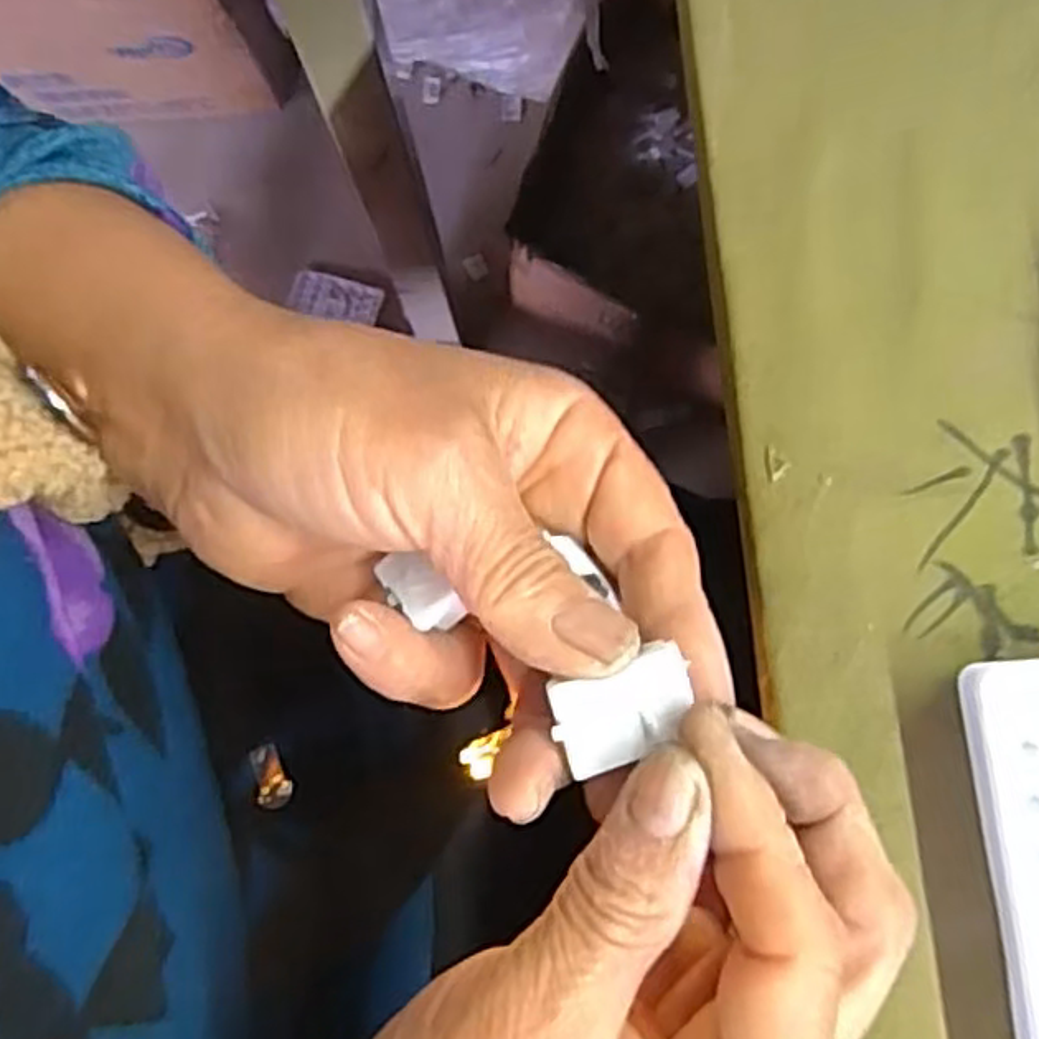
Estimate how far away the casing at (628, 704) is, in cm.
19.1
